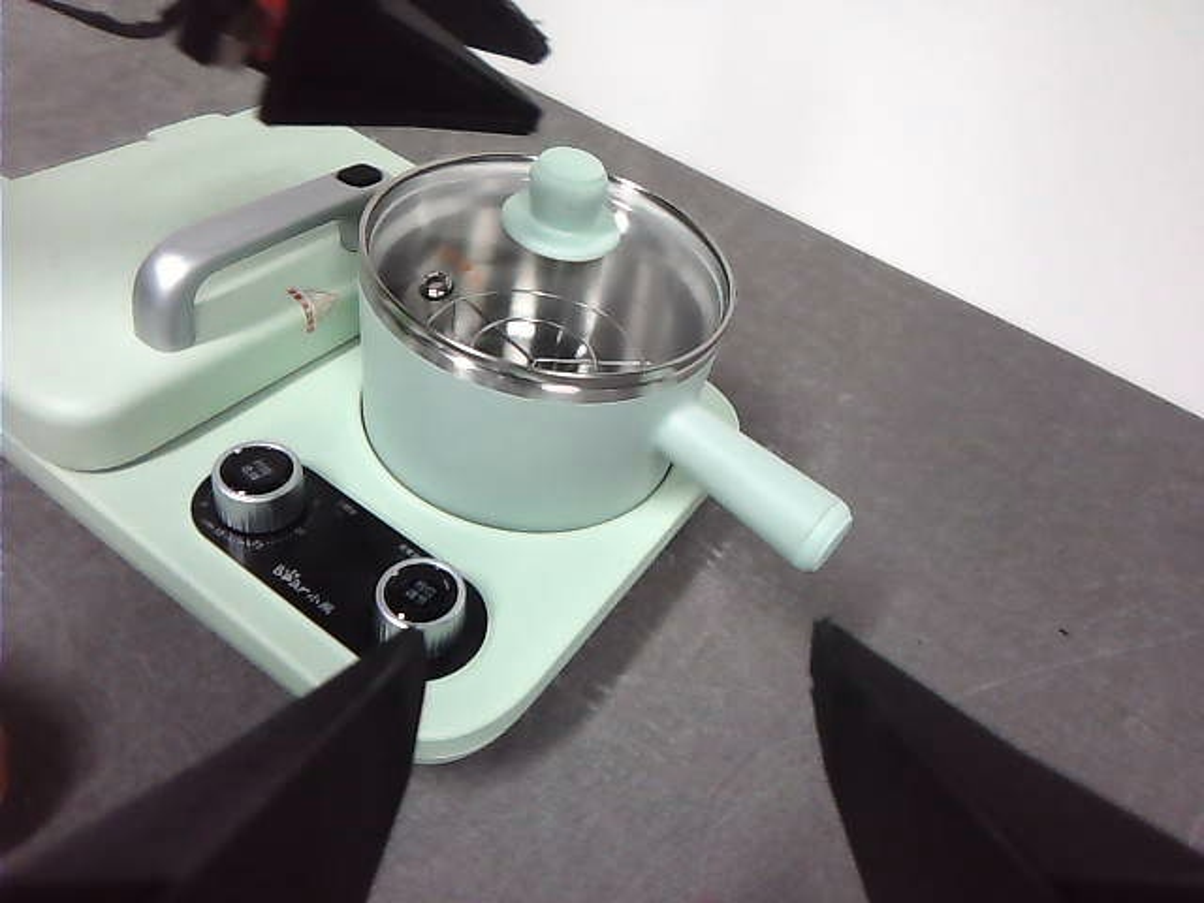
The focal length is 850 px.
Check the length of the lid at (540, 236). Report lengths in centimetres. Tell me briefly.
About 15.7 centimeters.
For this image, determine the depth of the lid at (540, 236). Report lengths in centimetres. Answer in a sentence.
The depth is 33.7 centimeters.
